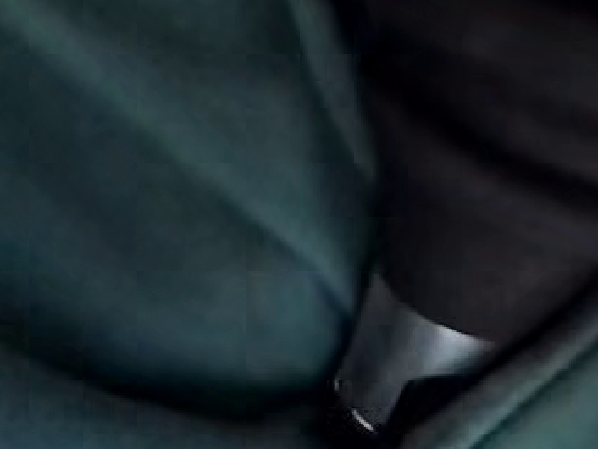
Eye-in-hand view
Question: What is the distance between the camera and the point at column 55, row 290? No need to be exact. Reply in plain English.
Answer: The point at column 55, row 290 sits about 7 centimetres away.

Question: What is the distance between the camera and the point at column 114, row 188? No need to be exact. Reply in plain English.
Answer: The point at column 114, row 188 sits about 7 centimetres away.

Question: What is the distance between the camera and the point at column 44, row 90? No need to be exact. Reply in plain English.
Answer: The point at column 44, row 90 sits about 7 centimetres away.

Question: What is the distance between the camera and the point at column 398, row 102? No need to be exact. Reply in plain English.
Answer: The point at column 398, row 102 sits about 6 centimetres away.

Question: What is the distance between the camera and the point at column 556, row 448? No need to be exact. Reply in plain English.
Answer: The point at column 556, row 448 sits about 6 centimetres away.

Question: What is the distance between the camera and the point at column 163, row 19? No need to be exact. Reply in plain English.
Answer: The point at column 163, row 19 sits about 7 centimetres away.

